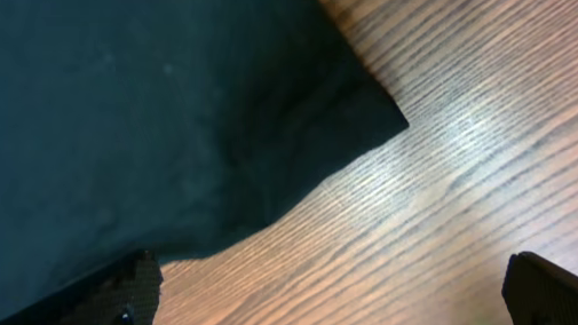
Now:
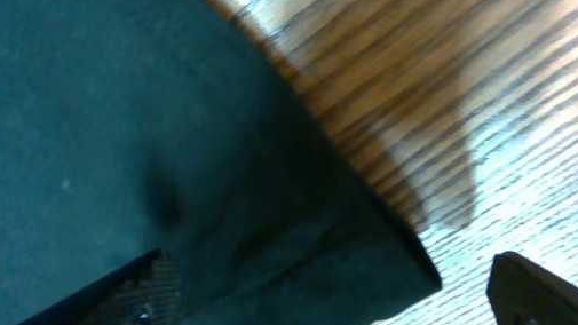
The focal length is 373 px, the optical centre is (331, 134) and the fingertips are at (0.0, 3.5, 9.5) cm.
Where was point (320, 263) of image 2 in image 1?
[336, 110]
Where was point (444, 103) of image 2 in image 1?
[410, 11]
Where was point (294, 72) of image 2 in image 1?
out of view
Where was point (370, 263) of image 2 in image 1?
[365, 108]
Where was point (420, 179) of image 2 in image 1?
[397, 62]
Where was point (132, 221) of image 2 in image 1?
[210, 93]
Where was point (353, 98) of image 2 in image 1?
[354, 7]
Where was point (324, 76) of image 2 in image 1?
out of view
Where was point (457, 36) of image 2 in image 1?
out of view
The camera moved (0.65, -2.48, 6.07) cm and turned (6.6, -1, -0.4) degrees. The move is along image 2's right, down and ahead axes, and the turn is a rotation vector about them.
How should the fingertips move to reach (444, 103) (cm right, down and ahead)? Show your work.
Match in image 1: (410, 11)
Lens distortion: small
Without the rotation = (410, 11) rotated by (-6.6, 1, 0.4) degrees = (415, 57)
Disparity in y = 57 - 103 = -46 px
Pixels from centre = 57 - 134 = -77 px
Depth = (focal length * move down - pixels from centre * move ahead) / disparity = (373 * (-2.48) - (-77) * 6.07) / (-46) = (-925.04 - (-467.39)) / (-46) = -457.65 / (-46) = 9.9 cm
Right of the camera = (x - centre x) * depth / focal length = (444 - 331) * 9.9 / 373 = 3.0 cm
Down from the camera = (y - centre y) * depth / focal length = (103 - 134) * 9.9 / 373 = -0.8 cm
From the fingertips = (right, down, depth) - fingertips = (3.0, -0.8, 9.9) - (0.0, 3.5, 9.5) = (3.0, -4.3, 0.4) cm
Between the fingers? no
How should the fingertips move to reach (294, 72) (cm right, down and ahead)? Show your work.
Match in image 1: out of view, so can't triangulate
Depth ~ 9.3 cm
Right of the camera = (x - centre x) * depth / focal length = (294 - 331) * 9.3 / 373 = -0.9 cm
Down from the camera = (y - centre y) * depth / focal length = (72 - 134) * 9.3 / 373 = -1.5 cm
From the fingertips = (right, down, depth) - fingertips = (-0.9, -1.5, 9.3) - (0.0, 3.5, 9.5) = (-0.9, -5.0, -0.2) cm
Between the fingers? no
